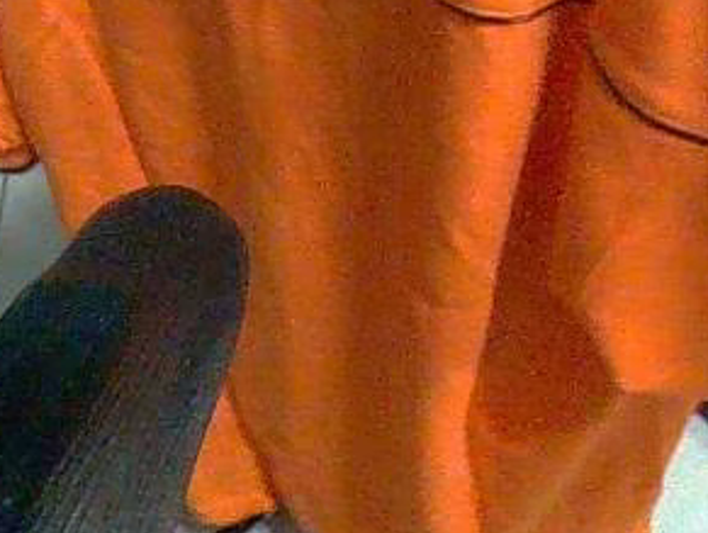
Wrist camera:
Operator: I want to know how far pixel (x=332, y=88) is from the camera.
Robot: 37.5 cm
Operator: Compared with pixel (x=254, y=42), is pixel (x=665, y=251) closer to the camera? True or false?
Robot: true
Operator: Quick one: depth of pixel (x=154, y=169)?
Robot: 46.5 cm
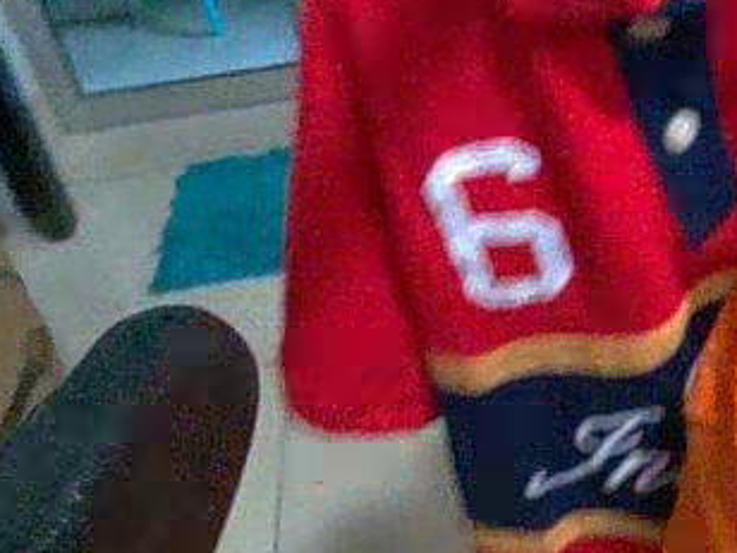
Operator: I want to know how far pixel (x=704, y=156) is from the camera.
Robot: 36.5 cm
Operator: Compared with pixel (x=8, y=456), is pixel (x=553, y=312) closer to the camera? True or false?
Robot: false
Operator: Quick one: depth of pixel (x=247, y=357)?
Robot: 10.7 cm
